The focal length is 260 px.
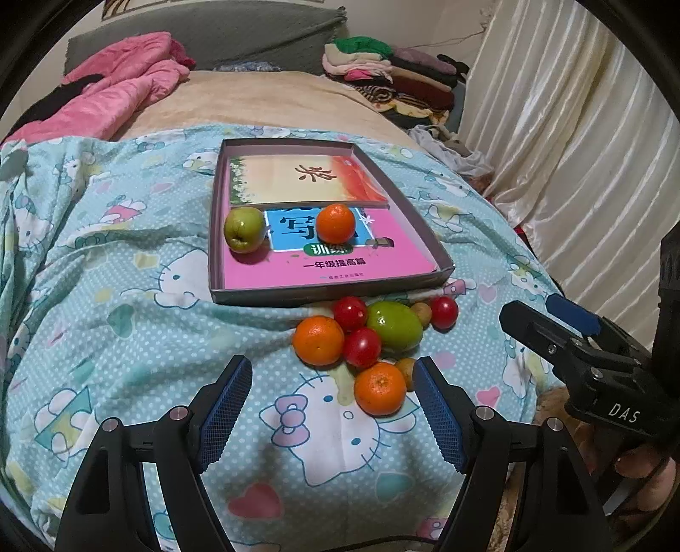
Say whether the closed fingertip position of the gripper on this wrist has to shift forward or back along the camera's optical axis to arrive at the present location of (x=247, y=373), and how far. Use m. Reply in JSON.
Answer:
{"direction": "back", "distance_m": 0.021}

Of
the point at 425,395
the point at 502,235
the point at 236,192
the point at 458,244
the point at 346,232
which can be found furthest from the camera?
the point at 502,235

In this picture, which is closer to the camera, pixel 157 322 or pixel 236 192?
pixel 157 322

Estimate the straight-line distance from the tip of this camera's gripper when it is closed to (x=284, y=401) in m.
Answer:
0.068

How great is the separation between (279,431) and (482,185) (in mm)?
1570

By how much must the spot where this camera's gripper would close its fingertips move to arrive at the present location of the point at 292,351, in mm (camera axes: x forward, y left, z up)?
(64, 32, -11)

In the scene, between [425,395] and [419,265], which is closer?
[425,395]

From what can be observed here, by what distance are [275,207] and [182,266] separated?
0.125 m

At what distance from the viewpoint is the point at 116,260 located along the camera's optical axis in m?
0.194

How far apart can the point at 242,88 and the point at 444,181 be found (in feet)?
2.725

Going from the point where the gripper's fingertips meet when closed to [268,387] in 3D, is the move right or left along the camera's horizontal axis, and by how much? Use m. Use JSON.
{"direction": "left", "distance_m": 0.046}

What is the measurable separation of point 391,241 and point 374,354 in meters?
0.152

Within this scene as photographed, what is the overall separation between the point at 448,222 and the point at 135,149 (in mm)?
529

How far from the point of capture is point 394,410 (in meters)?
0.176

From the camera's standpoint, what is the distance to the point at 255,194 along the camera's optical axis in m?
0.281

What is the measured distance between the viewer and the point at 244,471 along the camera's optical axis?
12.8 centimetres

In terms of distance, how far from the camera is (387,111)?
1316 millimetres

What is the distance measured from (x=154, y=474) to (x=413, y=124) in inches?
73.27

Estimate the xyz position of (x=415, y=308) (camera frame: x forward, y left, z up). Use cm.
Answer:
(23.6, -7.5, -1.6)

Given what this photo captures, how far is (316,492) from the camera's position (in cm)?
13.3

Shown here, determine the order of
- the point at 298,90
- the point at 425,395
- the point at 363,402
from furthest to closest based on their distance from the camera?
the point at 298,90
the point at 363,402
the point at 425,395

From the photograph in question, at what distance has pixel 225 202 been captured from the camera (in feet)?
0.881

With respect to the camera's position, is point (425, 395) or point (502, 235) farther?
point (502, 235)

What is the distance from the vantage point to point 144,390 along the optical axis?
5.13 inches

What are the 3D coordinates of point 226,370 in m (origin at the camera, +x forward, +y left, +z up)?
(0.098, 0.044, -0.033)

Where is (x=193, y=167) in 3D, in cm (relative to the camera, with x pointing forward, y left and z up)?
(30.9, 20.4, 17.8)

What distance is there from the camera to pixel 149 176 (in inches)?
10.63
